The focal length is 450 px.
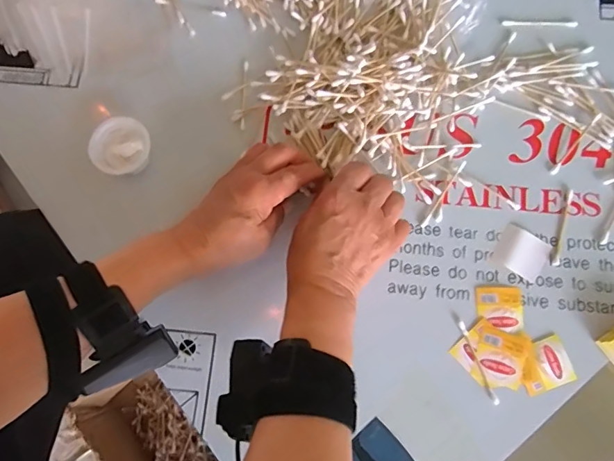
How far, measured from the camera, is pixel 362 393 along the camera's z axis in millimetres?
378

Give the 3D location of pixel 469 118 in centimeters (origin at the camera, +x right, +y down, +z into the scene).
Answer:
(15.7, -10.8, 42.9)

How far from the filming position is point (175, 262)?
0.338 metres

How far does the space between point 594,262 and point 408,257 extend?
16.4 centimetres

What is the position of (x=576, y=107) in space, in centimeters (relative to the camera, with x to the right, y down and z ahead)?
(25.5, -11.6, 42.2)

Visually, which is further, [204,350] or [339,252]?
[204,350]

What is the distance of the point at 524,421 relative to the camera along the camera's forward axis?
370 millimetres

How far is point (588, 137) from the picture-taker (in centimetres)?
41.8

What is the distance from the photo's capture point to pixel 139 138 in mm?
402

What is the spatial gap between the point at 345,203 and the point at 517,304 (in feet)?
0.593

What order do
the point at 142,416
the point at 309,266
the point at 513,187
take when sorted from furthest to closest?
the point at 142,416, the point at 513,187, the point at 309,266

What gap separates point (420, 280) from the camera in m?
0.399

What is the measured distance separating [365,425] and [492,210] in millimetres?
221

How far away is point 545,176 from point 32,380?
1.460 feet

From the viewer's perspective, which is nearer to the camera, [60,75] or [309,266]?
[309,266]

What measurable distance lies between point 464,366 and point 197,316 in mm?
235

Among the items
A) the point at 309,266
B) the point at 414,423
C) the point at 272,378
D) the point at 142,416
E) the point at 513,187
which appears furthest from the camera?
the point at 142,416

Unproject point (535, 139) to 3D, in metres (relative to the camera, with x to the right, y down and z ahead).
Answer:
(0.217, -0.086, 0.423)

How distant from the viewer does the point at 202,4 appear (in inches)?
18.12

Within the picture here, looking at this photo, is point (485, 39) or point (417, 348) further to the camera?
point (485, 39)

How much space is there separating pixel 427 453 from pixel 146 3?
1.638 feet

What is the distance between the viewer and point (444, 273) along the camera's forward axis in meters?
0.399

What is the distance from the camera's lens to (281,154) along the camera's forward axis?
375mm
